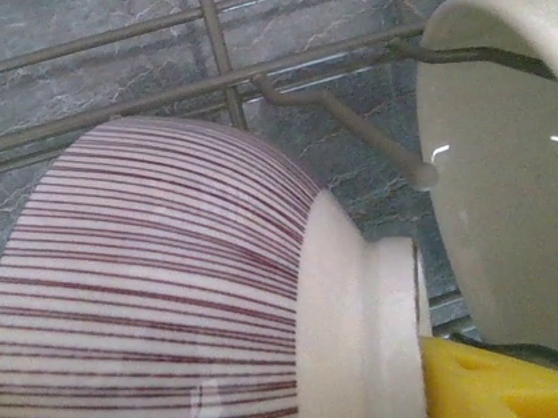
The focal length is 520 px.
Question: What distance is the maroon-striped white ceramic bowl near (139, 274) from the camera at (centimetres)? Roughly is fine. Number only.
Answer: 8

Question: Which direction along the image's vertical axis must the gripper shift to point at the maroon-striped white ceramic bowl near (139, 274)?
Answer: up

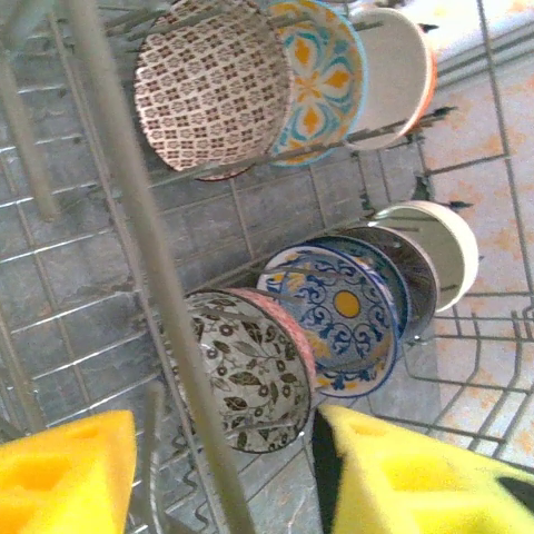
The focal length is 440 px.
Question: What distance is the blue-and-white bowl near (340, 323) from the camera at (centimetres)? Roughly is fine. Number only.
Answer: 35

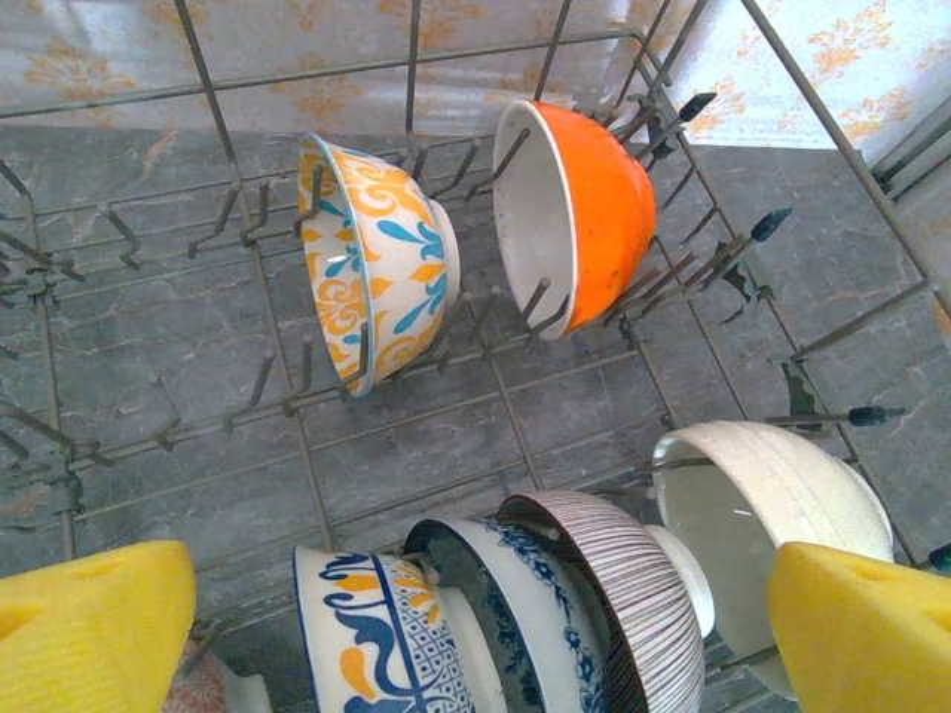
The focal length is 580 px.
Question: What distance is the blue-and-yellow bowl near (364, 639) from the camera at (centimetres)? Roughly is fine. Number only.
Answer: 17

